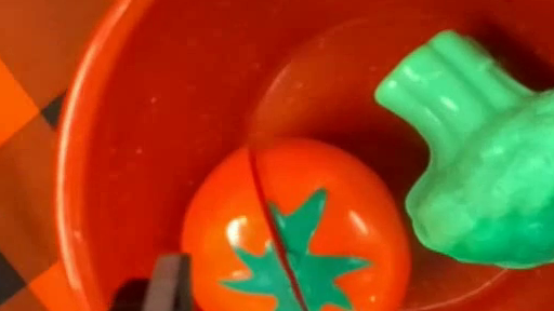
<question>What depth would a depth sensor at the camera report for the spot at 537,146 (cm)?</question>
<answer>17.9cm.</answer>
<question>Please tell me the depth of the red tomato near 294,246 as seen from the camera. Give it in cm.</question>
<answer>19.4cm.</answer>
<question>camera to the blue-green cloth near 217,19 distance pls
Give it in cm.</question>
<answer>No blue-green cloth in view, so I can't say.</answer>
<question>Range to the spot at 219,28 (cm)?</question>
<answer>20.2cm.</answer>
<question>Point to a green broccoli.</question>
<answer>516,172</answer>
